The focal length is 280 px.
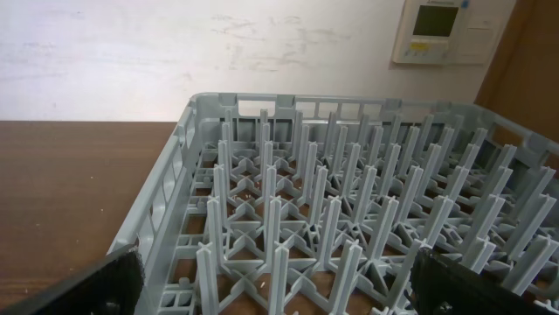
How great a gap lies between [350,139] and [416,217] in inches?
7.63

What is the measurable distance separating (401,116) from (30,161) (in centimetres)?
62.1

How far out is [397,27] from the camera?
57.2cm

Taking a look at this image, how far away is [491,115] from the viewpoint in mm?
485

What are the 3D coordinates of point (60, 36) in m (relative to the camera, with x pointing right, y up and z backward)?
(-0.390, 0.216, -0.505)

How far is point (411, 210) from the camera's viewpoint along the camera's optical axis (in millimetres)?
370

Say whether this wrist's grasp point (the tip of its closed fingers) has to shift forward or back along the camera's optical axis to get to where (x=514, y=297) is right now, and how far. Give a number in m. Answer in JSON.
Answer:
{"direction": "back", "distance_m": 0.033}

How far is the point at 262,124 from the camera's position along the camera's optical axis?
45.4 centimetres

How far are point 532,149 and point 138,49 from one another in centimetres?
66.9

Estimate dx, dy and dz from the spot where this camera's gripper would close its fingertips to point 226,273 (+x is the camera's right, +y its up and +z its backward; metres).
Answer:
(-0.048, -0.078, -0.177)

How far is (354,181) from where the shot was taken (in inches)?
16.22

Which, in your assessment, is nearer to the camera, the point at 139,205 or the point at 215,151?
the point at 139,205

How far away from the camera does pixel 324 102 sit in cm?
54.5

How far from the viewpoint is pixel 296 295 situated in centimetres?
26.8

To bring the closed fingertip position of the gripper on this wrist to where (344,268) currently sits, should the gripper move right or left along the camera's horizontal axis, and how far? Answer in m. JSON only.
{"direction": "right", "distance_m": 0.052}

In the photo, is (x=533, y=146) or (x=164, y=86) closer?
(x=533, y=146)

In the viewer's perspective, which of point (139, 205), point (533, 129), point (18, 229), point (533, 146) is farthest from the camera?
point (533, 129)

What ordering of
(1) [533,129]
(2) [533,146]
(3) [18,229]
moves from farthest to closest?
(1) [533,129] > (2) [533,146] > (3) [18,229]

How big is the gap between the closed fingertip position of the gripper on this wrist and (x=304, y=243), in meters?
0.224

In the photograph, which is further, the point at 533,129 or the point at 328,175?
the point at 533,129

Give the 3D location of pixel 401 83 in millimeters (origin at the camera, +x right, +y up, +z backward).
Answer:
(279, 163, -634)

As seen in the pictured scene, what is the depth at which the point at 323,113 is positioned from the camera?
1.864 feet

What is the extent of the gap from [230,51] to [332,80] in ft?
0.729

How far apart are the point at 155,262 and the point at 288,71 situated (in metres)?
0.462

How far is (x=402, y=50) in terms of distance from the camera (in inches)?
23.15

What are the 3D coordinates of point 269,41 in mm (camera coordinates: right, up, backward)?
(-15, 225, -554)

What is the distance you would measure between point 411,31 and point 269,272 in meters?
0.549
